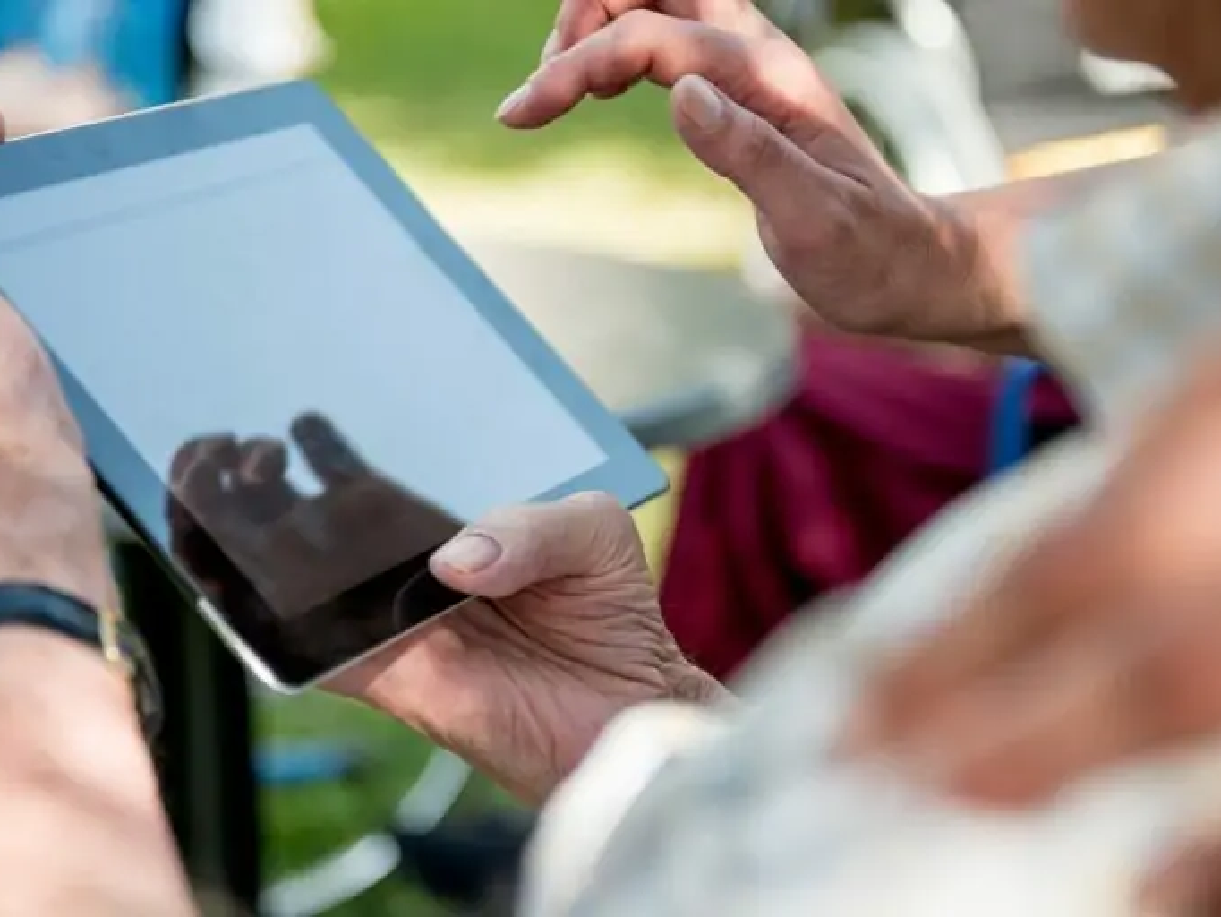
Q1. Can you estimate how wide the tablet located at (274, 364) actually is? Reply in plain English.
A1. Close to 15.7 cm.

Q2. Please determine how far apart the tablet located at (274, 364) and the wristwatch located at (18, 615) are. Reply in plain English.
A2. roughly 16.7 cm

